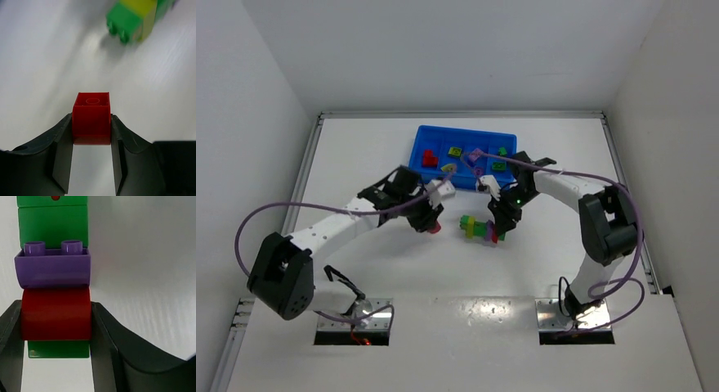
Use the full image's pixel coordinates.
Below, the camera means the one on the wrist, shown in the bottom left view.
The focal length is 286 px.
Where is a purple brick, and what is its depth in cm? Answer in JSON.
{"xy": [52, 269], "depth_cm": 12.2}
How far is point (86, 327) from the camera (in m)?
0.125
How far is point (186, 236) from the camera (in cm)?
16.8
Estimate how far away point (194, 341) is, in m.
0.182
